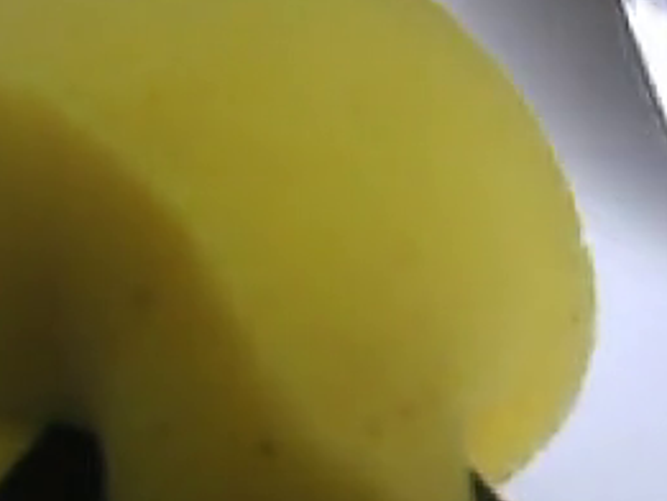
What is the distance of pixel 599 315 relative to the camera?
224mm

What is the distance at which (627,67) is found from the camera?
0.690ft

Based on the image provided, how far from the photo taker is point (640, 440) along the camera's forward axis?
236mm

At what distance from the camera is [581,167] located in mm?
213
